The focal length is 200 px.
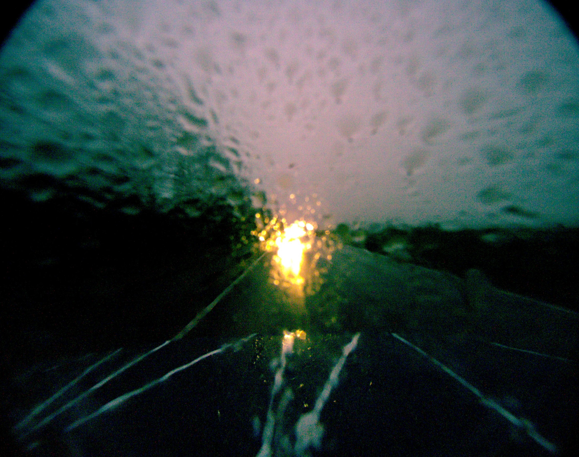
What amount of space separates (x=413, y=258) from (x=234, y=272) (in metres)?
9.60

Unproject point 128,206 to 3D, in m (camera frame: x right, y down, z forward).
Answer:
(-9.60, -1.42, 12.02)

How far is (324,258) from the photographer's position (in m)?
11.0

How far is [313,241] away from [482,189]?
23553mm

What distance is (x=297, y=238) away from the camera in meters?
29.9

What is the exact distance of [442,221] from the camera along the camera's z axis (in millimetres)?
2195

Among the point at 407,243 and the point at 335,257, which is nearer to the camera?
the point at 335,257

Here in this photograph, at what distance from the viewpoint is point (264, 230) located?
56.2 metres

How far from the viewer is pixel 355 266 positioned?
8736mm

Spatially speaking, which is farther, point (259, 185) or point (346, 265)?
point (259, 185)

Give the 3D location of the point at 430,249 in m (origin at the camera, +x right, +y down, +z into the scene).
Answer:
(16.53, 2.26, 24.11)

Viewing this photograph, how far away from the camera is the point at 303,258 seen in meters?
11.1

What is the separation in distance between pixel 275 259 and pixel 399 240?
33945 mm

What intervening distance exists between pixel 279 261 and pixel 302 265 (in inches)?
61.3

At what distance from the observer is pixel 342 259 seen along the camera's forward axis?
10733mm

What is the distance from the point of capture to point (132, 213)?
12190 millimetres

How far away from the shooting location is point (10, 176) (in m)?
8.57

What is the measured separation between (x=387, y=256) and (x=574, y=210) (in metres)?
11.9

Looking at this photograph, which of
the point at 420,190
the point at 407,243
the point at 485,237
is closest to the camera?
the point at 420,190

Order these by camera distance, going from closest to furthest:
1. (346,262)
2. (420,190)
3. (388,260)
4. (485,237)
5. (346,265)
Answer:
1. (420,190)
2. (346,265)
3. (346,262)
4. (388,260)
5. (485,237)

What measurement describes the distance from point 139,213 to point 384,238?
149 feet

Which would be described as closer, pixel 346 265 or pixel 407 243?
pixel 346 265

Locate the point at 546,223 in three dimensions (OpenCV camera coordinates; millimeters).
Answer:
(2020, -60, 1603)
